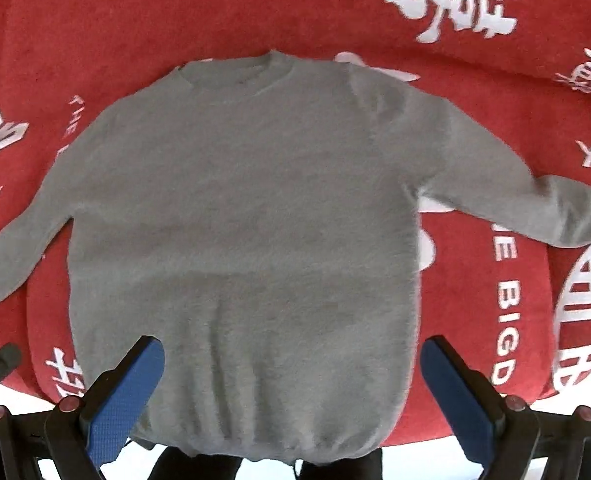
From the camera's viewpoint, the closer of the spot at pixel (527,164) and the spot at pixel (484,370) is the spot at pixel (484,370).
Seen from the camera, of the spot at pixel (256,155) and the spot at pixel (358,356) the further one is the spot at pixel (256,155).
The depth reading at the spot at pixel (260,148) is 0.28 metres.
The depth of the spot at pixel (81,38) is 0.22 metres.
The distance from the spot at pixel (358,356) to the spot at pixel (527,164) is 0.30 metres.
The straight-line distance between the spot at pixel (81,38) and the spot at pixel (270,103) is 0.24 metres.
